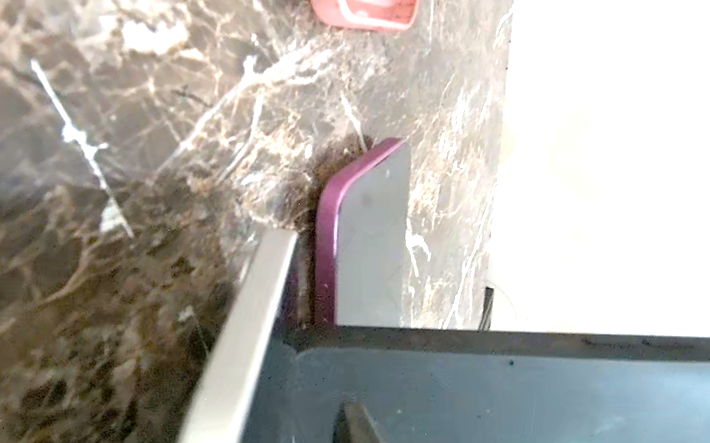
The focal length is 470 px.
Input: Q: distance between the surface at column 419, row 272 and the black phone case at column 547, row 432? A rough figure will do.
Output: Around 150 mm.
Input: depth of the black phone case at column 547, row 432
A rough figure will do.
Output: The camera is 152 mm from the black phone case at column 547, row 432.
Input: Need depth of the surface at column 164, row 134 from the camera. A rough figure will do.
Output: The surface at column 164, row 134 sits about 87 mm away.
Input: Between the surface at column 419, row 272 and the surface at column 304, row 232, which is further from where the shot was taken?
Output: That's the surface at column 419, row 272.
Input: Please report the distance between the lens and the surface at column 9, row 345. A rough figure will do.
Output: 66 mm or so.
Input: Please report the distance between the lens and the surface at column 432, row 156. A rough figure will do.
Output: I'd estimate 284 mm.
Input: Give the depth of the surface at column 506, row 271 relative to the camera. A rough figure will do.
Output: Close to 660 mm.
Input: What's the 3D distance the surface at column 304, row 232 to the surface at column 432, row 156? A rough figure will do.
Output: I'd say 151 mm.
